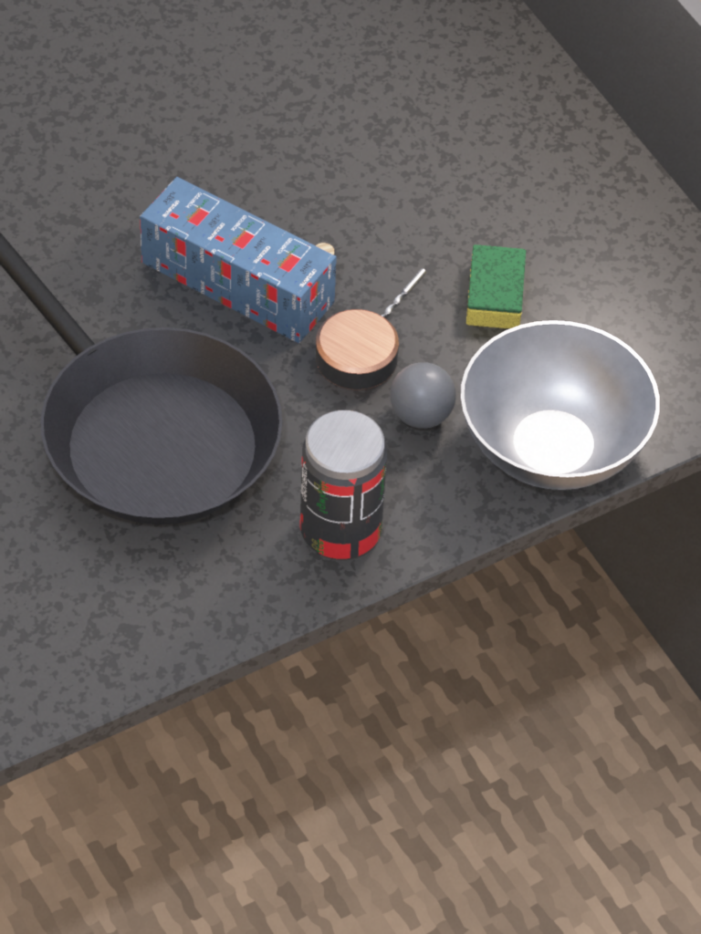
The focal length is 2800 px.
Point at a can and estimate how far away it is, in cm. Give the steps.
Position in the image: (357, 349)
Edges: (316, 349), (398, 349)
Apparent span = 398 - 316 = 82 px
Actual span ≈ 8.4 cm
Distance = focal length · actual span / apparent span = 2800 · 8.4 / 82 = 286.8 cm
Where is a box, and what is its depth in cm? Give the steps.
Position in the image: (237, 259)
Edges: (143, 211), (330, 306)
Apparent span = √((330 - 143)² + (306 - 211)²) = 210 px
Actual span ≈ 21.7 cm
Distance = focal length · actual span / apparent span = 2800 · 21.7 / 210 = 289.3 cm
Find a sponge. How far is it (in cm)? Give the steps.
Position in the image: (496, 286)
Edges: (469, 284), (522, 289)
Apparent span = √((522 - 469)² + (289 - 284)²) = 53 px
Actual span ≈ 5.5 cm
Distance = focal length · actual span / apparent span = 2800 · 5.5 / 53 = 290.6 cm
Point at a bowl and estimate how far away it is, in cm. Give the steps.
Position in the image: (559, 404)
Edges: (463, 405), (658, 405)
Apparent span = 658 - 463 = 195 px
Actual span ≈ 19.4 cm
Distance = focal length · actual span / apparent span = 2800 · 19.4 / 195 = 278.6 cm
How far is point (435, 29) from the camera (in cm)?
319.2
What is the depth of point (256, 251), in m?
2.883
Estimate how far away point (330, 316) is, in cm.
288.8
